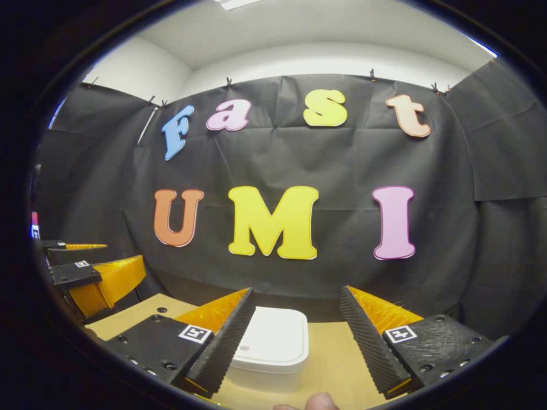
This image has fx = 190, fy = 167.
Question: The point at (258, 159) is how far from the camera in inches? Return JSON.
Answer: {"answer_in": 29.0}

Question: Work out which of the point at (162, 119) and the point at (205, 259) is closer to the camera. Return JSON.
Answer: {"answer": "point at (205, 259)"}

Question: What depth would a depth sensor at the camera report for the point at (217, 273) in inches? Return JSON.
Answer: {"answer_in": 27.3}

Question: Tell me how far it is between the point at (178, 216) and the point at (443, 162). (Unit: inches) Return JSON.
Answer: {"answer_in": 47.6}

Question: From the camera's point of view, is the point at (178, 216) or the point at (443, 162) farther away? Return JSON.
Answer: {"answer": "point at (178, 216)"}

